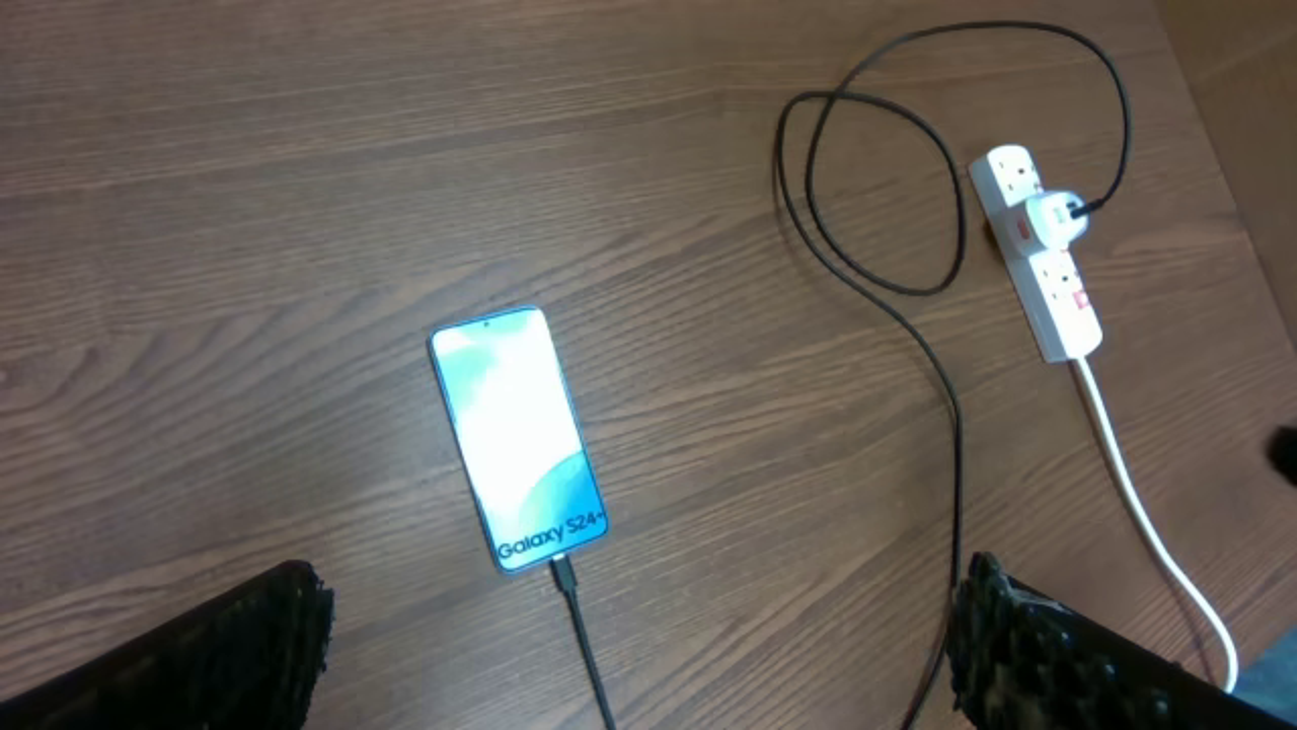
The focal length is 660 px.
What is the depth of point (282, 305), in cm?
39.0
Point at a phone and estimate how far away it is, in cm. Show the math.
Position in the image: (507, 396)
Endpoints: (482, 318), (555, 554)
Size in pixels = √((555 − 482)² + (554 − 318)²) = 247 px
True size ≈ 15.6 cm
Depth = focal length × true size ÷ size in pixels = 660 × 15.6 ÷ 247 = 41.7 cm
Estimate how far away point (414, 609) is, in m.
0.386
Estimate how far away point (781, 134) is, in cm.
54.9
